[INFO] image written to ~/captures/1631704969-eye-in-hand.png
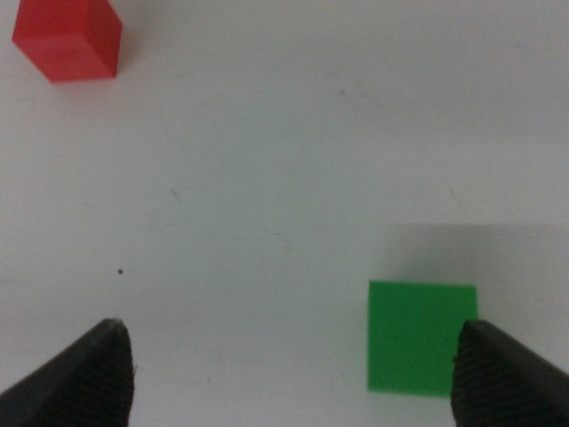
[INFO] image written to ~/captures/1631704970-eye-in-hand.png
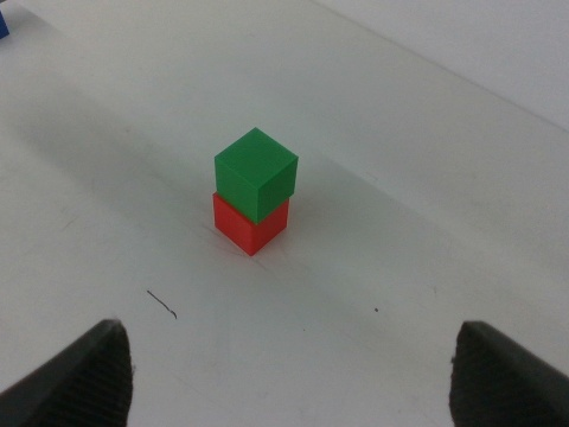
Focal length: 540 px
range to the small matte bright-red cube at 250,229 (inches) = 19
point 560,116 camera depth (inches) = 25
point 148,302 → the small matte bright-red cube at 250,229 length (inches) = 4
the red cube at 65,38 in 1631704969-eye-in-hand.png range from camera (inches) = 13
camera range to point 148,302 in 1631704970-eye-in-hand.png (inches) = 19
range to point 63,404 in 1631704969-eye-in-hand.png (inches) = 3
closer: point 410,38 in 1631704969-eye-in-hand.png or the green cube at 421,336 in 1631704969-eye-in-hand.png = green cube at 421,336 in 1631704969-eye-in-hand.png
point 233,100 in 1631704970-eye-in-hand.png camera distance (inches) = 24
